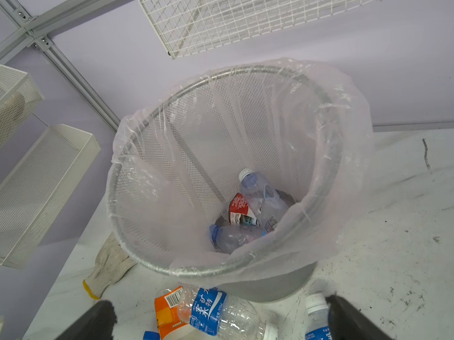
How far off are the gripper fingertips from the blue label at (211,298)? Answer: 30.3 centimetres
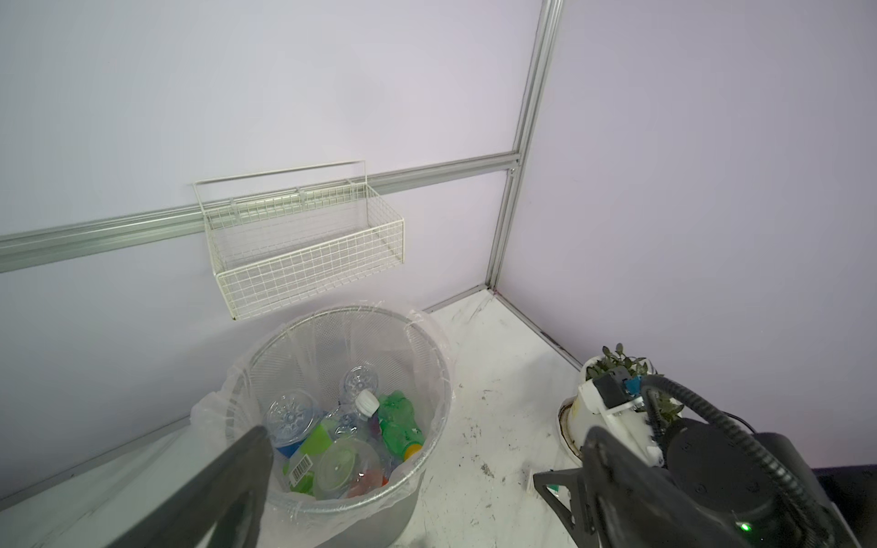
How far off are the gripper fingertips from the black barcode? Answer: 38.9 centimetres
